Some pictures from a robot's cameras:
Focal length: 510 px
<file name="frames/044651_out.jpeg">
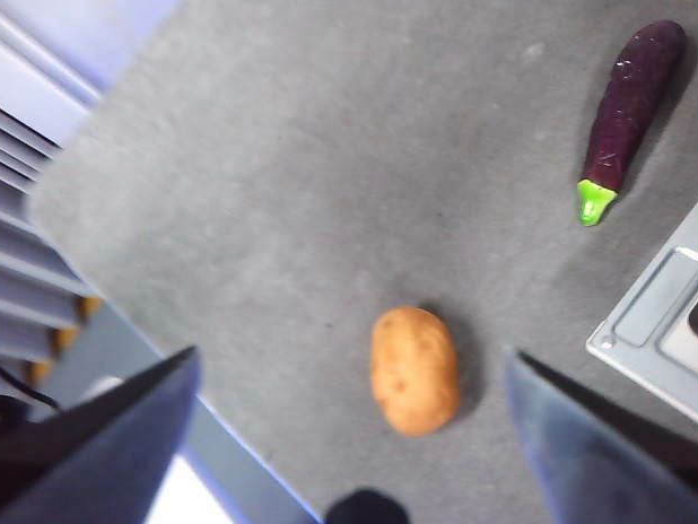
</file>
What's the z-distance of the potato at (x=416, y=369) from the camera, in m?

0.342 metres.

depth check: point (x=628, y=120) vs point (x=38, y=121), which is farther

Point (x=38, y=121).

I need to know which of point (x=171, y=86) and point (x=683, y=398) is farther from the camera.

Point (x=171, y=86).

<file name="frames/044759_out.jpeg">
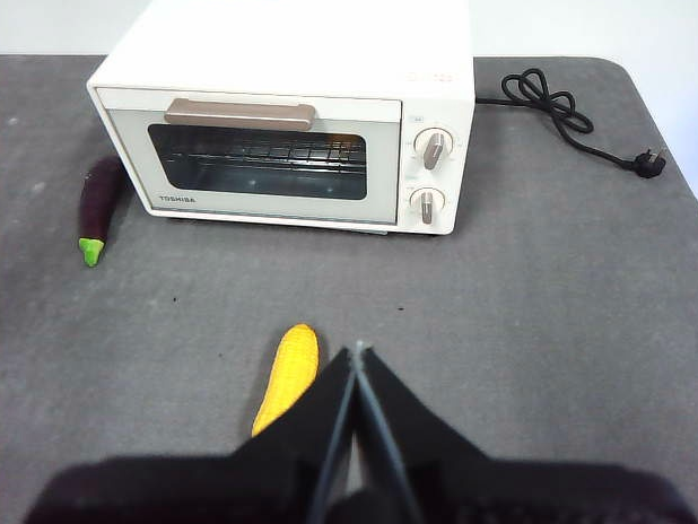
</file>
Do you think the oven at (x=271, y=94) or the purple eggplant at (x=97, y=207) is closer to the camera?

The oven.

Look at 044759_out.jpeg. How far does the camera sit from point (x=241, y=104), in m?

0.472 metres.

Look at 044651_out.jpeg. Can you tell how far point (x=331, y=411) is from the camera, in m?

0.414 metres.

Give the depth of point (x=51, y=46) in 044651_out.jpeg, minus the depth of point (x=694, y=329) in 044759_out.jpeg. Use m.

0.850 metres.

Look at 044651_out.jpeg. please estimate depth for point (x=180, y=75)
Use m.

0.664 metres.

